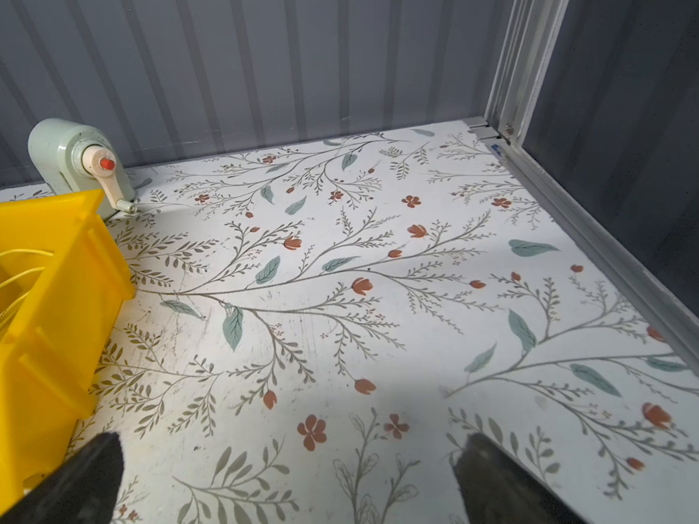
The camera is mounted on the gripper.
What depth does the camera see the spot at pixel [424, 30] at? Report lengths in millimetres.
about 406 millimetres
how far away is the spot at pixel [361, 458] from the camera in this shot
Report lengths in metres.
about 0.186 metres
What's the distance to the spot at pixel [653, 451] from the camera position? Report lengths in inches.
about 7.6 inches
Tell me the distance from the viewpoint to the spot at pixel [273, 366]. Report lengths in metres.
about 0.219 metres
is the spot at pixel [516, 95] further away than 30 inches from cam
no
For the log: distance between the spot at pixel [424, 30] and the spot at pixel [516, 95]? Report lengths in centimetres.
about 13.6 centimetres
